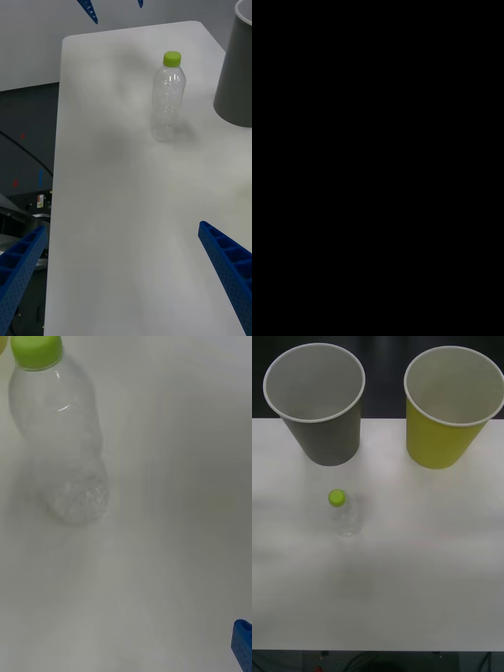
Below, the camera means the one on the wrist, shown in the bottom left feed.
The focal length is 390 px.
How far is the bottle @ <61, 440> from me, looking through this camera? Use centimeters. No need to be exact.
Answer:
Roughly 29 cm
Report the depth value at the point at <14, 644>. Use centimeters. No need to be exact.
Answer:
Roughly 35 cm
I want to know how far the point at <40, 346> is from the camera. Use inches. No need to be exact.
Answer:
Roughly 9 in
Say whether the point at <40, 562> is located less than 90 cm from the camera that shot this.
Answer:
Yep
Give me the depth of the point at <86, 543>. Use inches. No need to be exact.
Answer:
Roughly 16 in
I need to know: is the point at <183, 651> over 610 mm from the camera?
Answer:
Nope
